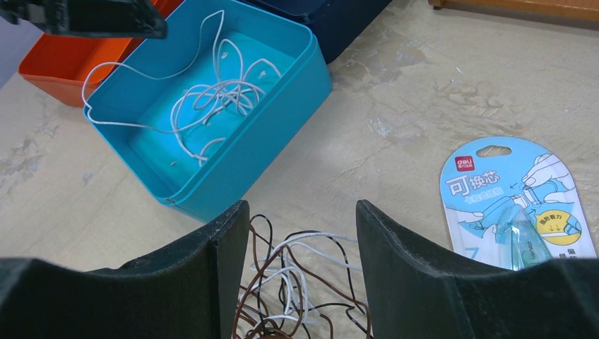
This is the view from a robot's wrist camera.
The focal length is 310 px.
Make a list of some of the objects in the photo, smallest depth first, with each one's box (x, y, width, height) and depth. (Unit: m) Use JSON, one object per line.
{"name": "blue plastic bin", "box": [88, 0, 244, 220], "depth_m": 0.302}
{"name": "white cable", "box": [81, 10, 200, 156], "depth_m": 0.327}
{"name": "orange plastic bin", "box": [18, 0, 165, 107], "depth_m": 0.424}

